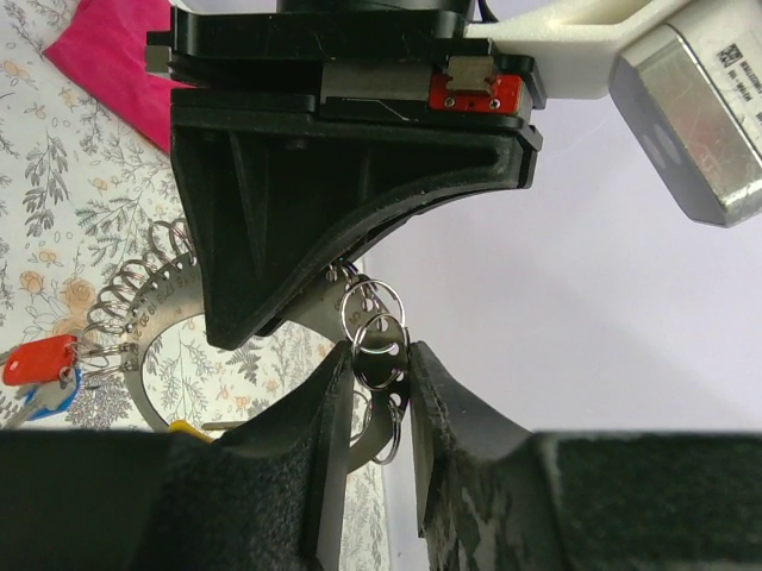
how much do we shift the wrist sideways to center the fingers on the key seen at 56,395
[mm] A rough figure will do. left 146 millimetres
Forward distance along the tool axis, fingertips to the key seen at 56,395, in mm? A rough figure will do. roughly 14 millimetres
